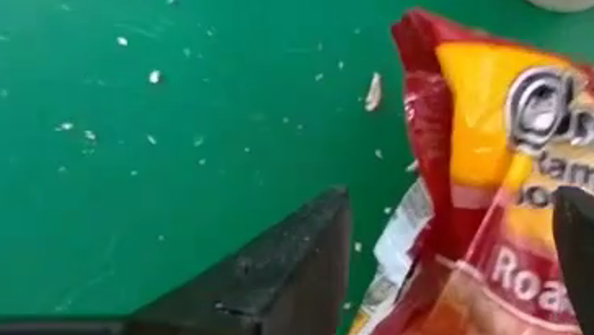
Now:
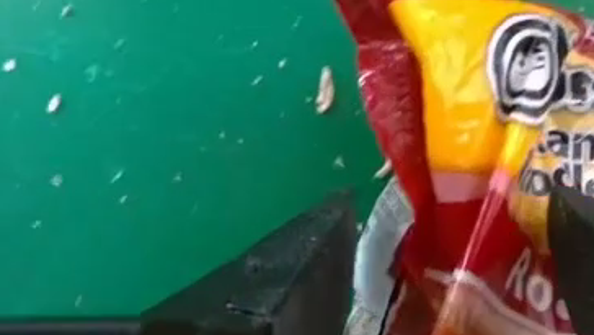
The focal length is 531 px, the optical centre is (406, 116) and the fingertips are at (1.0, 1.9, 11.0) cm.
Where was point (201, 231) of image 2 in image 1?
[261, 196]
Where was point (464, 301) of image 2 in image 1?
[461, 284]
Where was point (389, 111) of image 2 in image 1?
[424, 130]
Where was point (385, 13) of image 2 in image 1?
[432, 53]
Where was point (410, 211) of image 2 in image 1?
[431, 208]
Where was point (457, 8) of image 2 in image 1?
[490, 56]
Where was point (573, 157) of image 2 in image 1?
[568, 181]
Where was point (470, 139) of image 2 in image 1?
[484, 161]
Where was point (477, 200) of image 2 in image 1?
[482, 209]
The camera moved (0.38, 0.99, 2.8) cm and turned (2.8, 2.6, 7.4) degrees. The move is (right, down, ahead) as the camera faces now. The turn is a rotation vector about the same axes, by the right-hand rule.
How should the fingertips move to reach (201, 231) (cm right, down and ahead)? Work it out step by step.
Match in image 1: (261, 196)
Lens distortion: small
Without the rotation = (261, 196) rotated by (-2.8, -2.6, -7.4) degrees = (247, 244)
Parallax in x = 247 - 201 = 46 px
Pixels from centre = 247 - 406 = -159 px
Depth = (focal length · move right - pixels from centre · move ahead) / parallax = (531 · 0.38 - (-159) · 2.8) / 46 = (201.78 - (-445.2)) / 46 = 646.98 / 46 = 14.1 cm
Right of the camera = (x - centre x) · depth / focal length = (201 - 406) · 14.1 / 531 = -5.4 cm
Down from the camera = (y - centre y) · depth / focal length = (231 - 116) · 14.1 / 531 = 3.1 cm
Offset = (right, down, depth) - fingertips = (-5.4, 3.1, 14.1) - (1.0, 1.9, 11.0) = (-6.4, 1.2, 3.1) cm
Between the fingers? no
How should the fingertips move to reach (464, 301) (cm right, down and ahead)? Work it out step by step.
Match in image 1: (461, 284)
Lens distortion: small
Without the rotation = (461, 284) rotated by (-2.8, -2.6, -7.4) degrees = (461, 305)
Parallax in y = 305 - 301 = 4 px, too small to triangulate
Depth by eye ≈ 9.3 cm
Right of the camera = (x - centre x) · depth / focal length = (464 - 406) · 9.3 / 531 = 1.0 cm
Down from the camera = (y - centre y) · depth / focal length = (301 - 116) · 9.3 / 531 = 3.2 cm
Offset = (right, down, depth) - fingertips = (1.0, 3.2, 9.3) - (1.0, 1.9, 11.0) = (0.0, 1.3, -1.7) cm
Between the fingers? yes
